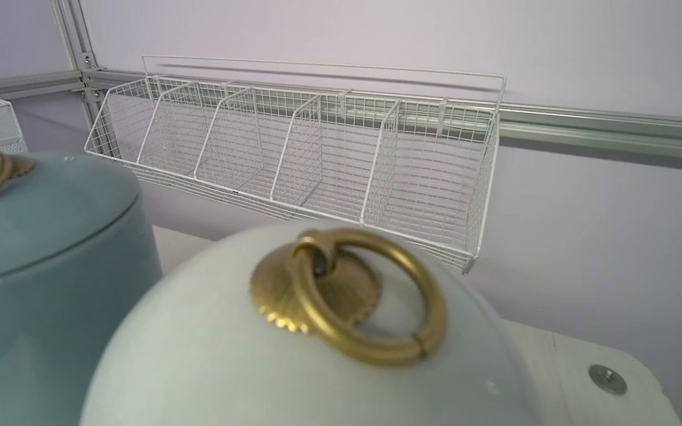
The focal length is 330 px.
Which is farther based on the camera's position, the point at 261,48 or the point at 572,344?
the point at 261,48

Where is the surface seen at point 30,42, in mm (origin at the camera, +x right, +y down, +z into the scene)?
(-551, -282, 510)

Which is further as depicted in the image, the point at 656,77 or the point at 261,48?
the point at 261,48

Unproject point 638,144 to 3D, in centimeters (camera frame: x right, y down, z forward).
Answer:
(27.0, -5.9, 33.2)

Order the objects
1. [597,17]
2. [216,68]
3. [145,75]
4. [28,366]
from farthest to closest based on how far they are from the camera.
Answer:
[145,75] > [216,68] > [597,17] > [28,366]

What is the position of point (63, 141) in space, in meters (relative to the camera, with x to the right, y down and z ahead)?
(-0.565, -0.136, 0.600)

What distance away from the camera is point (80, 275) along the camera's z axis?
0.087m

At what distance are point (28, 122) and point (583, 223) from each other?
88.3cm

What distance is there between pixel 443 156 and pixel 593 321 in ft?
0.911

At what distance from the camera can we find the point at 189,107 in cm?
51.9

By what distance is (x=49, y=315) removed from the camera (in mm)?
83

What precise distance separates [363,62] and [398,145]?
0.345 ft

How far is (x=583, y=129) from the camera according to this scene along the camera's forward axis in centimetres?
34.7

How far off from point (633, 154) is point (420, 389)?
42.7cm

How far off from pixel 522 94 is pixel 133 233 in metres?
0.381

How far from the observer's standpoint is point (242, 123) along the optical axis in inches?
19.52

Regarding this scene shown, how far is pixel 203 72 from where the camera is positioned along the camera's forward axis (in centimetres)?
48.9

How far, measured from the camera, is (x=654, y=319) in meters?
0.432

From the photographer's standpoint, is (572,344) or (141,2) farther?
(141,2)

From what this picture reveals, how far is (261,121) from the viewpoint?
48.7 cm

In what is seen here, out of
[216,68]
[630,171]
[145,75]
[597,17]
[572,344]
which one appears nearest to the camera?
[572,344]

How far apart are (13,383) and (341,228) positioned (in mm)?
105

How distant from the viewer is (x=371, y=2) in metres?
0.370
